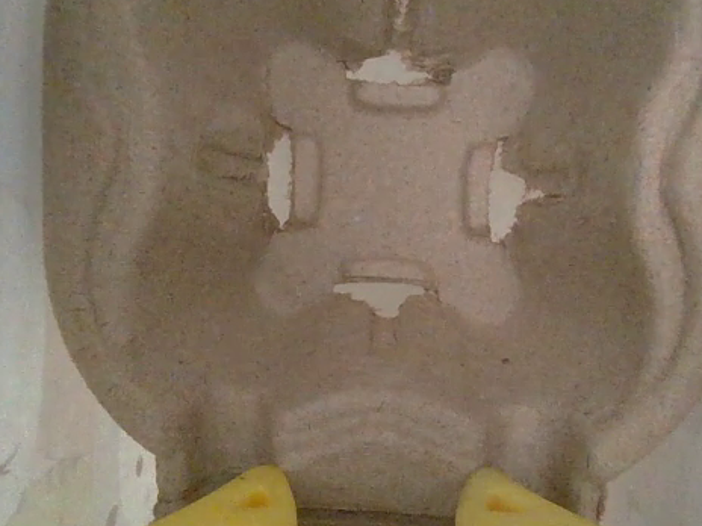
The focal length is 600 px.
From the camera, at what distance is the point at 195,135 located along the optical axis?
9.6 centimetres

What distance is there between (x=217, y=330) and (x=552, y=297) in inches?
2.22

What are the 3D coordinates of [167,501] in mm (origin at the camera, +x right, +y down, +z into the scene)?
(-29, 37, 91)

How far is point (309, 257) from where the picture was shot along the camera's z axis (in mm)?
106

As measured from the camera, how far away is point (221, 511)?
7.4 centimetres

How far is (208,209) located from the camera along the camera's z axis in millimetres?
99

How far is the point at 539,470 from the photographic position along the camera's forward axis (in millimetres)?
88

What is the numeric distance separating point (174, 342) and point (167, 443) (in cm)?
1.6

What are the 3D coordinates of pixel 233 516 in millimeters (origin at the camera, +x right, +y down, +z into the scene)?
(-15, 32, 74)

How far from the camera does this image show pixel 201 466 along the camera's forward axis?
9.3 cm

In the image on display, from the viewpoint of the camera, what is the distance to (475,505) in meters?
0.075

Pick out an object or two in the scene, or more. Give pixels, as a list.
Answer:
- beige moulded-pulp cup carrier (383, 201)

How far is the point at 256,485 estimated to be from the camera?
0.261ft

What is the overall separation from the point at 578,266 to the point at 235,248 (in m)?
0.058
